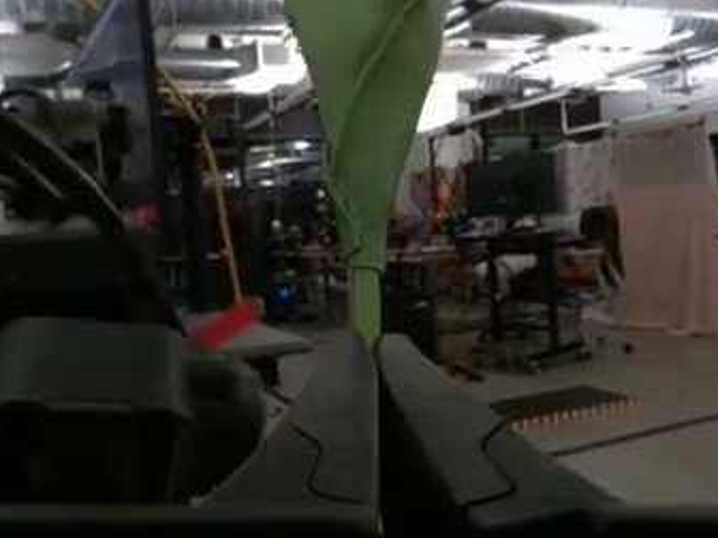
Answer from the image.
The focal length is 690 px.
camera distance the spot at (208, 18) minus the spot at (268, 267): -95 cm.
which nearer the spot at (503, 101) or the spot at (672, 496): The spot at (672, 496).
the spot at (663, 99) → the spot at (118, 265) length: 624 cm.
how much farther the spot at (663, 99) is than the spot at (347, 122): 563 cm.
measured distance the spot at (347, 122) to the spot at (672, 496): 289 cm.
